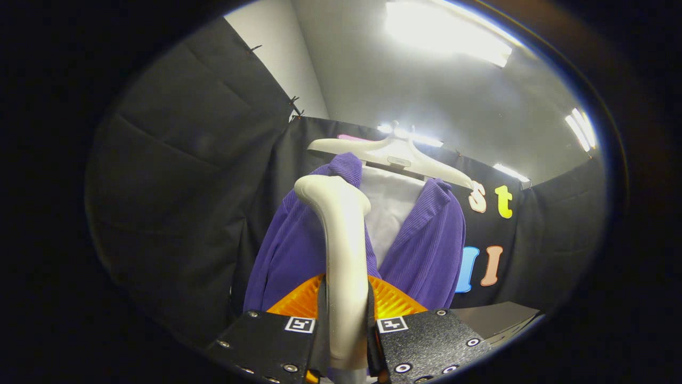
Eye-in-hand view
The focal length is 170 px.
point <462, 86> z distance from camera: 141 centimeters
line length point <461, 271> to point <462, 86>: 242 centimeters
point <271, 302> camera depth: 23 centimeters
distance camera to point <433, 104>: 202 centimeters
